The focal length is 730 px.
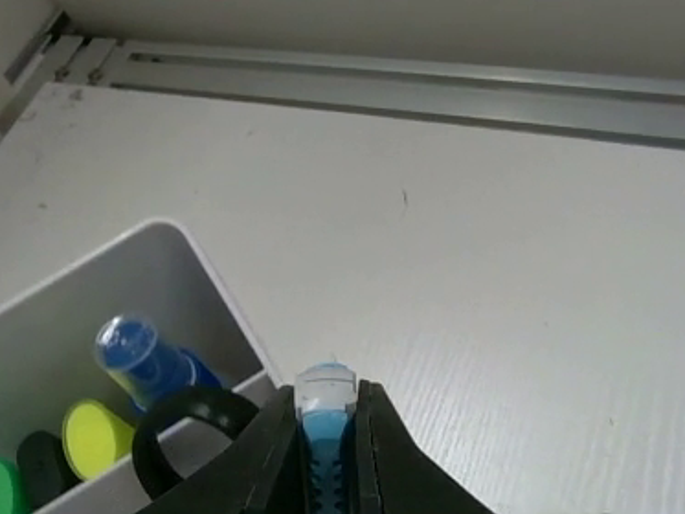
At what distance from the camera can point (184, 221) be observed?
0.388m

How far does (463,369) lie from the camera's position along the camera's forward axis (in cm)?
30.0

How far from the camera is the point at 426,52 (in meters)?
0.444

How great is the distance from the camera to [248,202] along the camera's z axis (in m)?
0.384

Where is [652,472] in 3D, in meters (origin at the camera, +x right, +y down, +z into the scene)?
(0.114, 0.079, 0.258)

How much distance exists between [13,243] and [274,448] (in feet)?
1.156

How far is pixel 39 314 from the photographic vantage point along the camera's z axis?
199 millimetres

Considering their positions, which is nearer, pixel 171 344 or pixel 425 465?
pixel 425 465

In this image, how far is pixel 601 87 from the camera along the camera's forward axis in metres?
0.382

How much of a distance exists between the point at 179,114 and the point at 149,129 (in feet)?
0.063

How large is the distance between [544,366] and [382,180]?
12.9 cm

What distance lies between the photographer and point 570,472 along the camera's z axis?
26.5 cm

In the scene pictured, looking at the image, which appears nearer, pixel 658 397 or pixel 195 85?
pixel 658 397

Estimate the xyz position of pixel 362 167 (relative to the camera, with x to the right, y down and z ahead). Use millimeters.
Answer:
(10, -45, 378)

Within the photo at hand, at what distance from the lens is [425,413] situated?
0.293 metres

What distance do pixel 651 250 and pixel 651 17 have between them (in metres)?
0.136

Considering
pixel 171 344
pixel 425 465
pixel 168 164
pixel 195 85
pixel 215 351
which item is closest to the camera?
pixel 425 465

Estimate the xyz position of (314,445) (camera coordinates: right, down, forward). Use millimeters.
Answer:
(-5, 34, 128)

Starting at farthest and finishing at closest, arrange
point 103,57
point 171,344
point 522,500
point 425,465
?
point 103,57 > point 522,500 > point 171,344 > point 425,465

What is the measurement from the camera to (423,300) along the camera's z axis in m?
0.324

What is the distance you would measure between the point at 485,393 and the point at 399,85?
0.669 ft

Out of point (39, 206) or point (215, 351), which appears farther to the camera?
point (39, 206)

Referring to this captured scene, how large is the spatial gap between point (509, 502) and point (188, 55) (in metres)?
0.361
